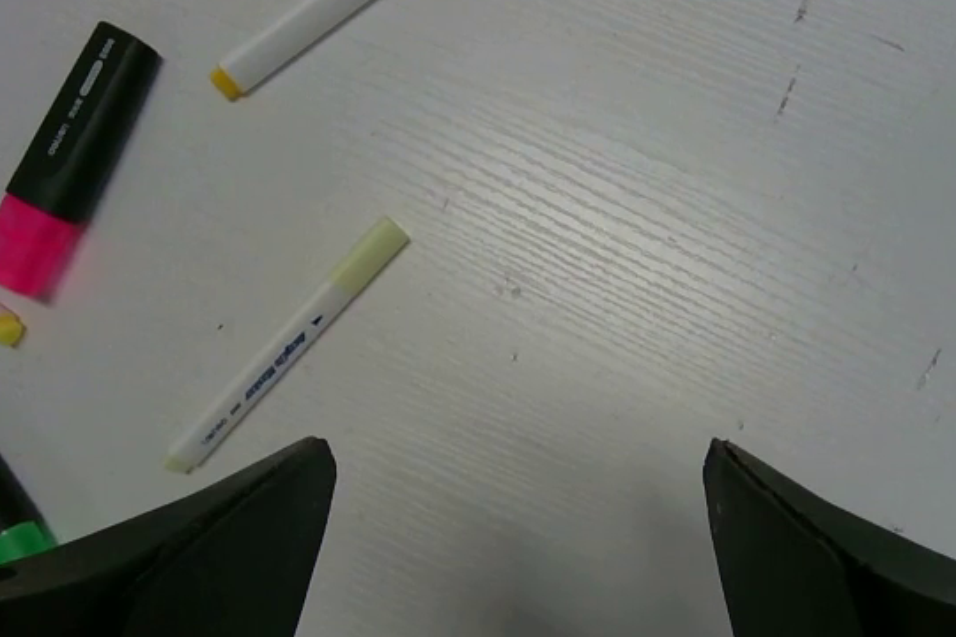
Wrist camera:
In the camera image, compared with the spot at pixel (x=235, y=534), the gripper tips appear higher.
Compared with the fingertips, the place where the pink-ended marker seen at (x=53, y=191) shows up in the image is higher.
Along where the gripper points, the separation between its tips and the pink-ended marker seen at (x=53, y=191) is 13.0cm.
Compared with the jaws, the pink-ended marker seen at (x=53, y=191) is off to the left.
